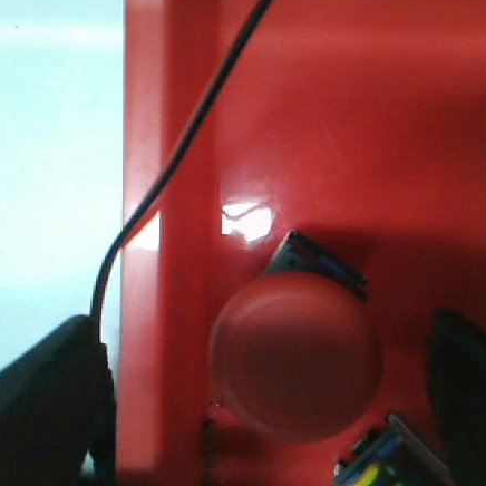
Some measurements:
- Want the red tray seen at (444, 118) farther from the image centre? Push it from which side, right or left?
- Left.
- Which of the image's two halves, right or left, should you print if you want the part of the red tray seen at (444, 118) in the print?
- Right.
